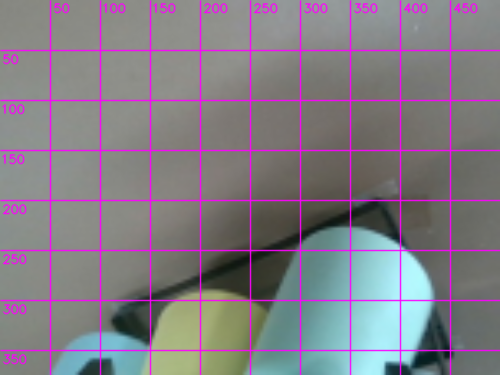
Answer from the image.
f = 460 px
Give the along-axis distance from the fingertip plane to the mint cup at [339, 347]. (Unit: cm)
1.2 centimetres.

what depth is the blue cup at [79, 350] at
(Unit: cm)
25.1 centimetres.

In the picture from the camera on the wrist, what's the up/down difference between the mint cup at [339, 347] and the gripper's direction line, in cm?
0.4 centimetres up.

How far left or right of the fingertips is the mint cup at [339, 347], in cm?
3.3 centimetres to the right.

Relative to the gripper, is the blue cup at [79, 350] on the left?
Yep.

